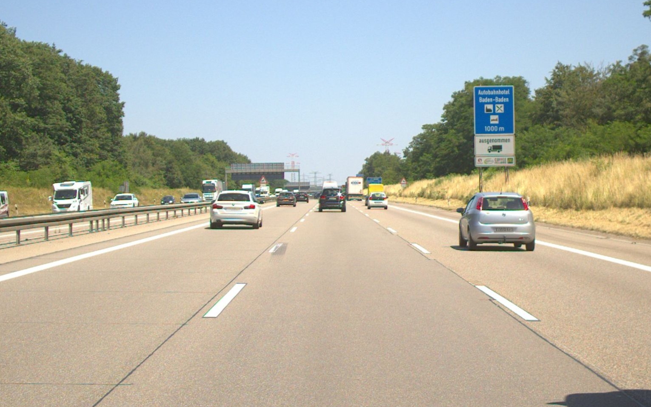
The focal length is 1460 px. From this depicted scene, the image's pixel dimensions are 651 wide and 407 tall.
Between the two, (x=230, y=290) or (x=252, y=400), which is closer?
(x=252, y=400)

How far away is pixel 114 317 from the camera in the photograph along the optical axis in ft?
56.4

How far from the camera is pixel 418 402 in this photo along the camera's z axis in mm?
10455

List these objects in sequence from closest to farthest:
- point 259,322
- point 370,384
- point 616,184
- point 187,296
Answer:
1. point 370,384
2. point 259,322
3. point 187,296
4. point 616,184

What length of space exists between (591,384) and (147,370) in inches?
145

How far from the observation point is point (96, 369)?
12263 mm

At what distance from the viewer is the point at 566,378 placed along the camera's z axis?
1190 cm

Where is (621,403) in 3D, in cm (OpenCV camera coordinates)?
(214, 144, 1054)

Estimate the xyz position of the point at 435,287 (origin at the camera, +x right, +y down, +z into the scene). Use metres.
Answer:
(1.69, 1.29, 22.44)

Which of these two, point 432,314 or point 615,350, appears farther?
point 432,314

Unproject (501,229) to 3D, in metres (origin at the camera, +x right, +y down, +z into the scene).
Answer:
(4.22, 0.61, 34.96)

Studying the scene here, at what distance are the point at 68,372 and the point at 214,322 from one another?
465 centimetres

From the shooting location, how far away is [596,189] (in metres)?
71.4

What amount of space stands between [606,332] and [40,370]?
6.50 metres

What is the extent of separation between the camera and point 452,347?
14169mm

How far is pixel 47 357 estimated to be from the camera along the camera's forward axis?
13282 mm

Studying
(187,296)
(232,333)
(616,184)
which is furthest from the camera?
(616,184)

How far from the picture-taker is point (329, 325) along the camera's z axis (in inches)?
641

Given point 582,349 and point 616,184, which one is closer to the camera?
point 582,349

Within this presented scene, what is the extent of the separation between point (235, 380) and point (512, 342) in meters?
3.91

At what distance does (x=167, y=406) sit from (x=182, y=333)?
5061mm

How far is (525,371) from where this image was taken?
12222 millimetres

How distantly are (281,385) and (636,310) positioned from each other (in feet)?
28.0
